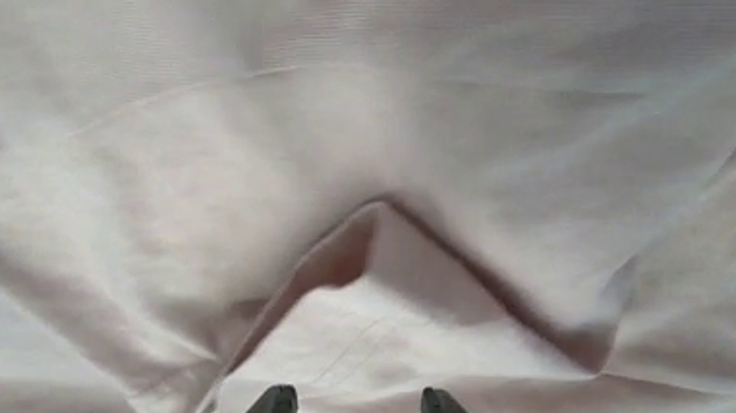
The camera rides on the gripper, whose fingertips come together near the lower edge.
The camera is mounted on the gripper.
Give me the range from the camera to the pink cloth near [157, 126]. Measure in mm. -> 169 mm.
Is the pink cloth left or right of the gripper, and by how much? Measure in mm. -> 45 mm left.
